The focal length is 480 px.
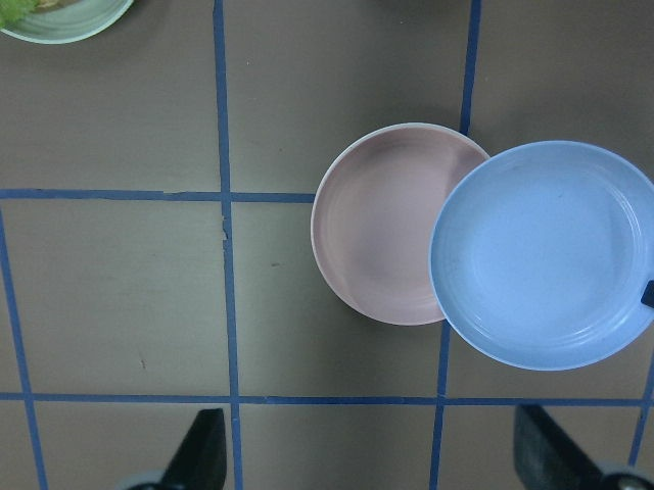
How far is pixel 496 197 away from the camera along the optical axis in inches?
17.03

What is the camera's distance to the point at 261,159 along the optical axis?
499 mm

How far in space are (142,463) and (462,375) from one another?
42.1 cm

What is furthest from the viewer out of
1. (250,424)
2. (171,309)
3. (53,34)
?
(250,424)

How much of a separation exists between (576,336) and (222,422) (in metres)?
0.415

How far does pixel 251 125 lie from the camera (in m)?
0.488

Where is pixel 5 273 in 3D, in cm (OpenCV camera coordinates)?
(-36.8, 3.3, 53.0)

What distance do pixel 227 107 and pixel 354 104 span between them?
0.420ft

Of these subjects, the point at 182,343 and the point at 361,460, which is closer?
the point at 182,343

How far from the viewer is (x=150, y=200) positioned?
51.0 centimetres

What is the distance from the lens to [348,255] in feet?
1.711

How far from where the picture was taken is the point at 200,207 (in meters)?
0.513

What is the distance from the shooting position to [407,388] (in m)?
0.582

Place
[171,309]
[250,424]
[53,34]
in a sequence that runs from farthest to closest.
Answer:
[250,424] > [171,309] > [53,34]

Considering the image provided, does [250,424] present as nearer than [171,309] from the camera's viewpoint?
No

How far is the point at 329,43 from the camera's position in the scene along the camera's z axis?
1.524ft

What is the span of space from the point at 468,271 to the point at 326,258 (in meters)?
0.148

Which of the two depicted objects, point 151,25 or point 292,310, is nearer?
point 151,25

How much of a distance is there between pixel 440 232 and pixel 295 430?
0.327 metres

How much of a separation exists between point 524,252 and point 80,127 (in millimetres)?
459

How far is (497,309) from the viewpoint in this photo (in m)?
0.464

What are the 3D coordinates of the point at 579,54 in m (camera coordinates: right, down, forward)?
(0.237, -0.184, 0.462)

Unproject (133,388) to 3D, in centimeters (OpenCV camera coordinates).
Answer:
(-24.4, 17.5, 57.7)
